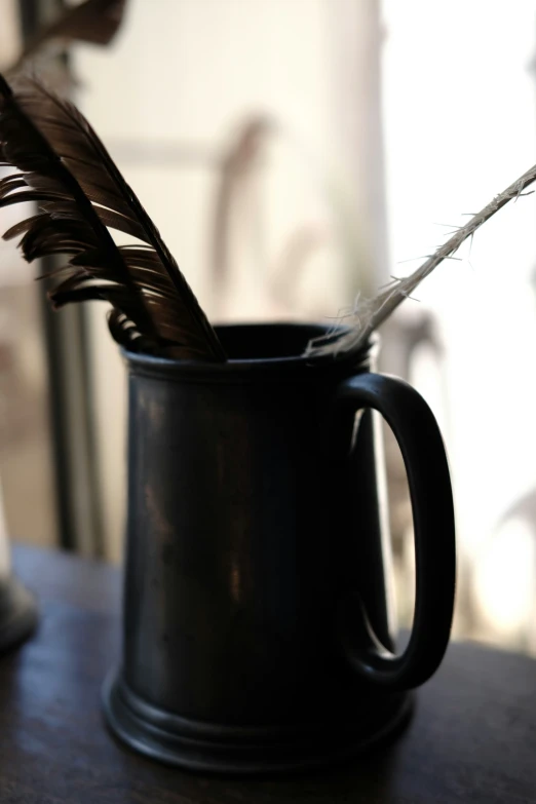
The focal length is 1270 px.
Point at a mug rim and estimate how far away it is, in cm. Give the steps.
Pixel: (261, 361)
Edge pixels: (127, 364), (378, 347)
Apparent size = √((378 − 127)² + (364 − 347)²) = 252 px
Physical size ≈ 7.8 cm
Depth = focal length × physical size ÷ apparent size = 1270 × 7.8 ÷ 252 = 39.3 cm
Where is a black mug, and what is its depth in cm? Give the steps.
Pixel: (273, 556)
Edge pixels: (255, 771), (292, 324)
Apparent size = √((292 − 255)² + (771 − 324)²) = 449 px
Physical size ≈ 14.2 cm
Depth = focal length × physical size ÷ apparent size = 1270 × 14.2 ÷ 449 = 40.2 cm
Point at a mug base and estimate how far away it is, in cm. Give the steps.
Pixel: (244, 741)
Edge pixels: (109, 726), (392, 735)
Apparent size = √((392 − 109)² + (735 − 726)²) = 283 px
Physical size ≈ 9.2 cm
Depth = focal length × physical size ÷ apparent size = 1270 × 9.2 ÷ 283 = 41.3 cm
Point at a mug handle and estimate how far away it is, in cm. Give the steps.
Pixel: (426, 533)
Edge pixels: (398, 379), (417, 684)
Apparent size = √((417 − 398)² + (684 − 379)²) = 306 px
Physical size ≈ 9.1 cm
Depth = focal length × physical size ÷ apparent size = 1270 × 9.1 ÷ 306 = 37.8 cm
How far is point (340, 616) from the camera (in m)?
0.407
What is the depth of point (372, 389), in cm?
38.6
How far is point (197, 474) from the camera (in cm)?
40.0
